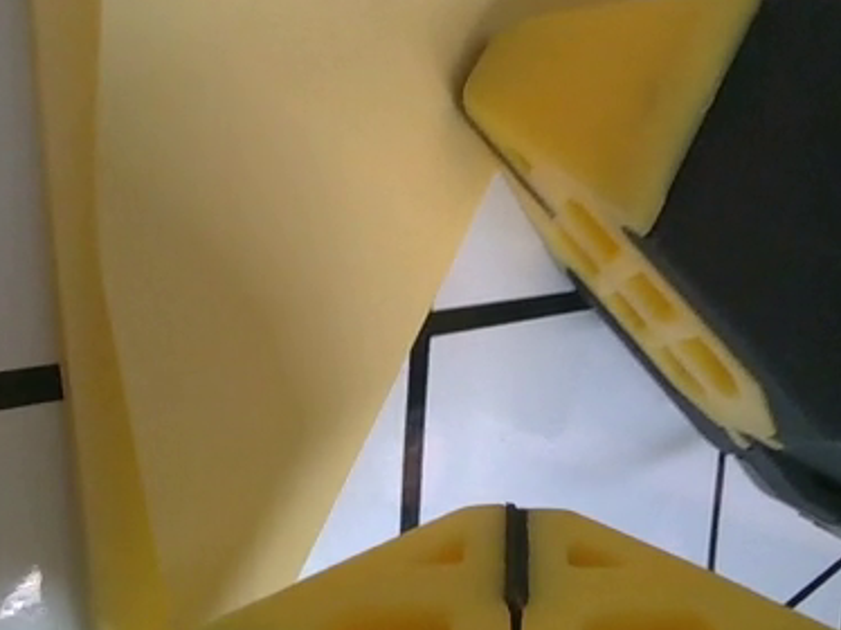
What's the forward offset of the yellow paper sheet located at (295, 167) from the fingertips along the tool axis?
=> 3.4 cm
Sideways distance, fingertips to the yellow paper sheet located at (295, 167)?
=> left: 2.8 cm
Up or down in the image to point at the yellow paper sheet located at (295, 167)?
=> up
